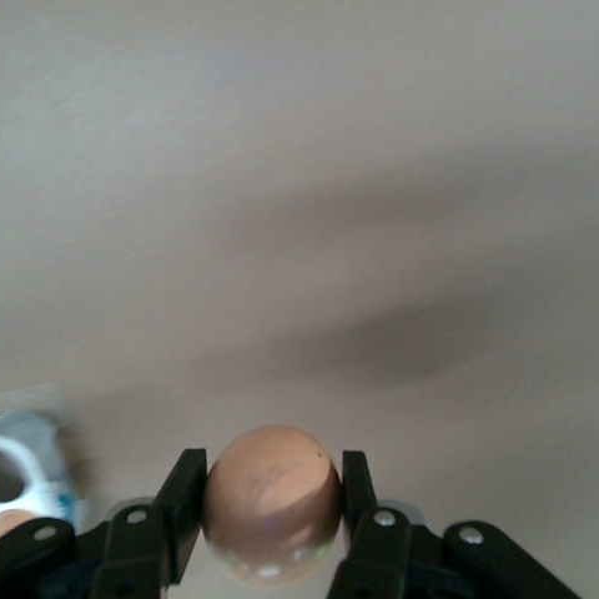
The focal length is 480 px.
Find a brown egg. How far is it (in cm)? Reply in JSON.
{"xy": [272, 499], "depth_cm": 12.9}
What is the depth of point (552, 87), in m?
0.254
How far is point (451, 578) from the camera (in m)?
0.102
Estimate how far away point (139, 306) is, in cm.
27.4
